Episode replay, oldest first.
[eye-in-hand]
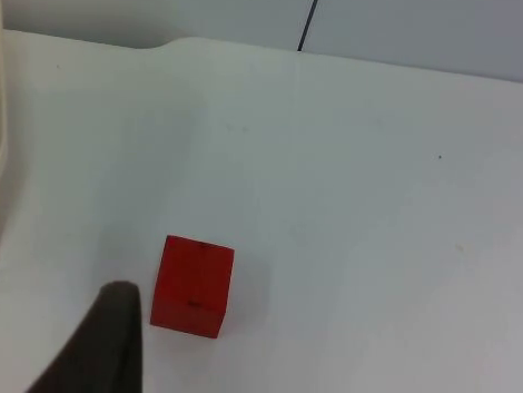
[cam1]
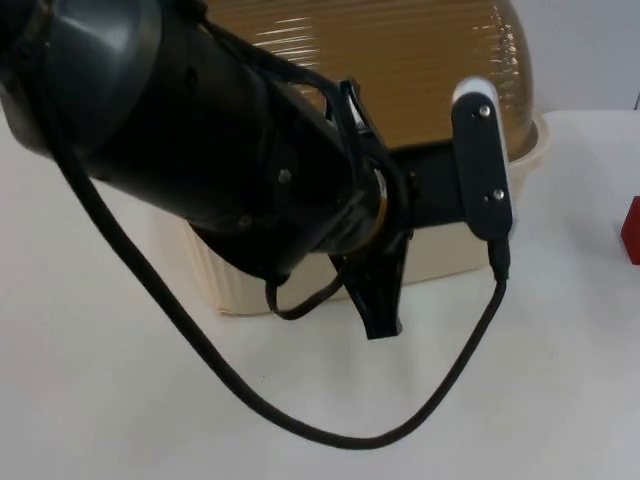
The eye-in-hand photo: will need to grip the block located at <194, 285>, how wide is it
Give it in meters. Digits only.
0.051
